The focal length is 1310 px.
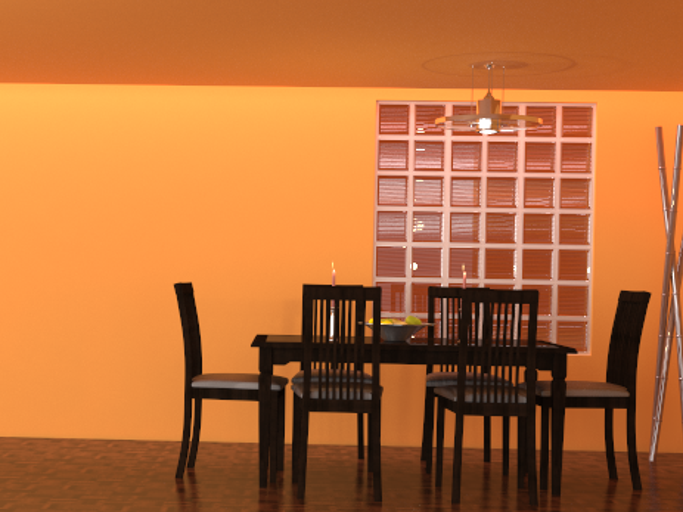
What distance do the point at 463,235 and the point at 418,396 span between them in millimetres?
830

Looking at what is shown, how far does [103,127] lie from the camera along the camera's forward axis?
21.3ft

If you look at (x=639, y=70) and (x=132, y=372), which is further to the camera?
(x=132, y=372)

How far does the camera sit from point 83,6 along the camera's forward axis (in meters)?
4.32

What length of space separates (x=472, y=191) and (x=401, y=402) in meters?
1.10

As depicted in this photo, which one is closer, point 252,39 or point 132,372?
point 252,39

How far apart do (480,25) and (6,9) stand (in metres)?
1.63

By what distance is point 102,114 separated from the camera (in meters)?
6.49

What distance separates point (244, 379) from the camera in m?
5.28

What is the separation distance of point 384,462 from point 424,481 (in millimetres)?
553

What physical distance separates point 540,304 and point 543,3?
2.56m

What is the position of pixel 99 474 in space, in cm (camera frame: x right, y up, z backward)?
(-100, -90, -532)

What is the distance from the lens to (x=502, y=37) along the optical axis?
4.85m

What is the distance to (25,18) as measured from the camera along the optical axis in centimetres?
452

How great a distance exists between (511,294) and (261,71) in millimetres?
1560

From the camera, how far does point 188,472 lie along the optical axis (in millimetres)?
5434

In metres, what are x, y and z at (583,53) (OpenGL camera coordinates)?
(0.93, 0.78, -5.19)

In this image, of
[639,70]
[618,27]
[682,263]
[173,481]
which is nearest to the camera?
[618,27]

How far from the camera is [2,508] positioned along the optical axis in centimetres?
448

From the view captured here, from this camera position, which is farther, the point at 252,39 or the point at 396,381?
the point at 396,381

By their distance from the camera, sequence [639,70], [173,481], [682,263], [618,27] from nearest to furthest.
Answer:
[618,27]
[173,481]
[639,70]
[682,263]

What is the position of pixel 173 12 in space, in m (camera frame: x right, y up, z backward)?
(-0.57, 0.82, -4.41)

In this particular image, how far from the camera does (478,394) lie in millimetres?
4947
